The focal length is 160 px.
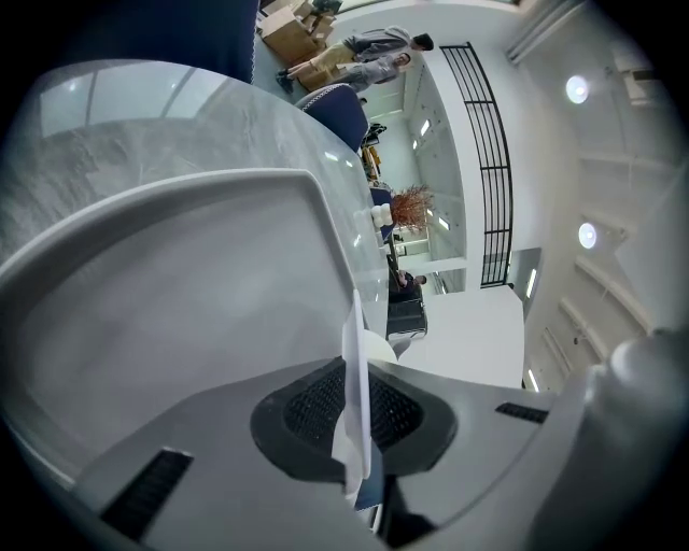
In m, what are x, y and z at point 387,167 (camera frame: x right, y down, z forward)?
(1.419, -3.945, 5.056)

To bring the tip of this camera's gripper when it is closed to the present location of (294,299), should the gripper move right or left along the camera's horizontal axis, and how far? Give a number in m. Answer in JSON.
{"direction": "left", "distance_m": 0.056}

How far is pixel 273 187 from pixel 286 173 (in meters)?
0.02

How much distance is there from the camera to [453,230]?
12.349ft

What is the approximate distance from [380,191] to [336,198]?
770mm

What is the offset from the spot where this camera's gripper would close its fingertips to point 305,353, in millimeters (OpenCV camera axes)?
(-48, 19, 36)

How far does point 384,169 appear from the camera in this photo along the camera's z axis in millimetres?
5119

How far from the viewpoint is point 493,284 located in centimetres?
346.6

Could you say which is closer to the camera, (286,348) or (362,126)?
(286,348)

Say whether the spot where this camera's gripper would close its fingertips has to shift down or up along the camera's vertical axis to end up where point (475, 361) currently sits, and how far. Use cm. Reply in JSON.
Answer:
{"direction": "down", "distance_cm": 139.2}

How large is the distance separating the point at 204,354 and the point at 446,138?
460.4 centimetres

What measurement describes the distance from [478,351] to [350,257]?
3.39m

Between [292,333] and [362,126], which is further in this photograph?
[362,126]

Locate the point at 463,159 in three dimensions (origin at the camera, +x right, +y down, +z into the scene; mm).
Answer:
(2391, -2439, 2485)

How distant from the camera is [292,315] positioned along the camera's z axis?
0.14m

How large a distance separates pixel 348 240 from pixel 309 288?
0.604ft

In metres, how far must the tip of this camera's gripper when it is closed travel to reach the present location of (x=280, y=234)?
0.12

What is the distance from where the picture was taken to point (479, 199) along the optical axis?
9.025 ft

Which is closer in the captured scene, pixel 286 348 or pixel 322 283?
pixel 286 348

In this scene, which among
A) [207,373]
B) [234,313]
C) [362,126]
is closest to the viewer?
[207,373]

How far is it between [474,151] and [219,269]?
4341 mm

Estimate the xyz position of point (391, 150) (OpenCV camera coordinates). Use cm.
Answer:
(153.6, -445.7, 470.6)

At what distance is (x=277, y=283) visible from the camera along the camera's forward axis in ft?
0.42

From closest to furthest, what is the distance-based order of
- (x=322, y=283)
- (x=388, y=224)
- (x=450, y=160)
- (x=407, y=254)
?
(x=322, y=283)
(x=388, y=224)
(x=450, y=160)
(x=407, y=254)

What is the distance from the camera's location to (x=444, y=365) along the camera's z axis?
2391 millimetres

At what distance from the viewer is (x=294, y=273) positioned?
14.8cm

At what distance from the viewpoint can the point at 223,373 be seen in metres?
0.07
